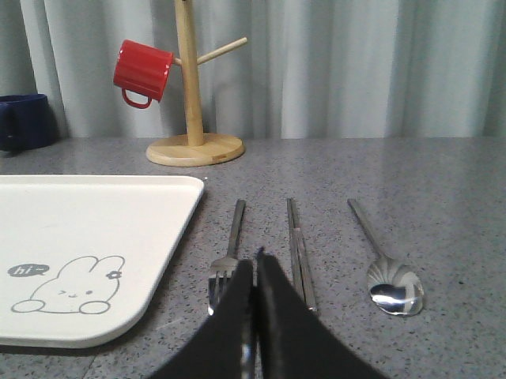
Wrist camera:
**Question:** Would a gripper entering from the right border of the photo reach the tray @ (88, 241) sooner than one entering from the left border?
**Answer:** no

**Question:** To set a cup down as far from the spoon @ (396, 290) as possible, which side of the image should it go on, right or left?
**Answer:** left

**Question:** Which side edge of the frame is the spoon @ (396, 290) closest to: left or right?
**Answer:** right

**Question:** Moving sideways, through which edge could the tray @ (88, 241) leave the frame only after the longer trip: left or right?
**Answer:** right

